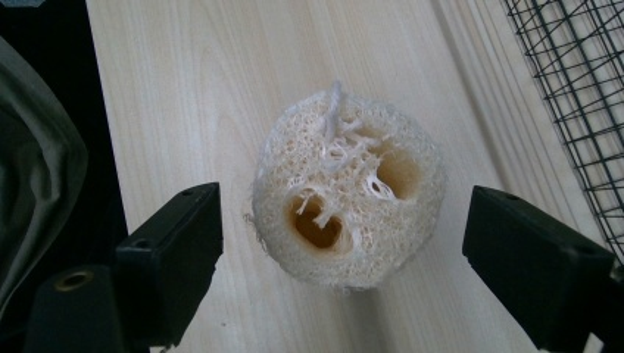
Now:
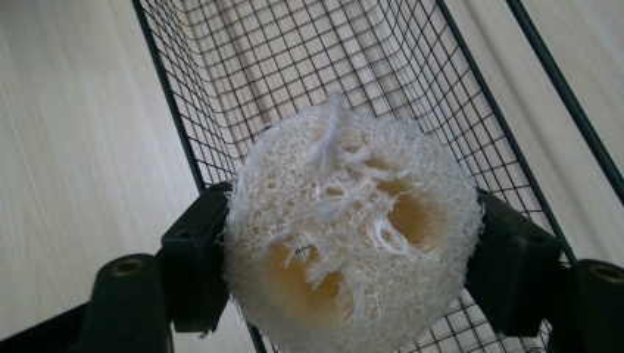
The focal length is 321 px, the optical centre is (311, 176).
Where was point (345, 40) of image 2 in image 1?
out of view
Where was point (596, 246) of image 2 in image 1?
out of view
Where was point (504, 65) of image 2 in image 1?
out of view
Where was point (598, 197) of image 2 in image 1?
out of view
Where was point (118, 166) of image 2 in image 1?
out of view
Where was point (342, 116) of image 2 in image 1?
moved
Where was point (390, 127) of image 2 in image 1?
moved
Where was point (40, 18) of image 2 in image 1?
out of view
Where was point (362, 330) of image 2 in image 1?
moved
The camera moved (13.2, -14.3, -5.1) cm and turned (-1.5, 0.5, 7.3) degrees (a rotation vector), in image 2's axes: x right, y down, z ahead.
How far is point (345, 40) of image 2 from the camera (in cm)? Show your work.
Match in image 1: out of view, so can't triangulate
Depth ≈ 24.0 cm
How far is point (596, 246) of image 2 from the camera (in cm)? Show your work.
Match in image 1: out of view, so can't triangulate
Depth ≈ 20.9 cm
